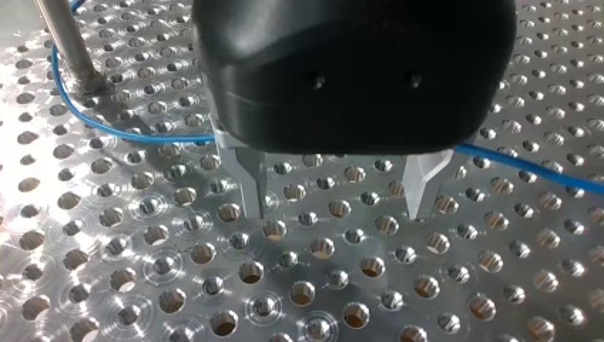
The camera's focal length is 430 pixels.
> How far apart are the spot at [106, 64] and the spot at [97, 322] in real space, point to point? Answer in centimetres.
Approximately 14.2 centimetres
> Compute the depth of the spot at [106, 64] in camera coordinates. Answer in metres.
Approximately 0.229 metres
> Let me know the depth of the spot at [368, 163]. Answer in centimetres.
Approximately 19.3 centimetres
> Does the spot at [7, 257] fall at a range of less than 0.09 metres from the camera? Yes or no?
No
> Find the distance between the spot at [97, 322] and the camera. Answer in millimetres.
Approximately 144 millimetres
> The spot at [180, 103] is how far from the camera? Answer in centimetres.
Approximately 21.2 centimetres
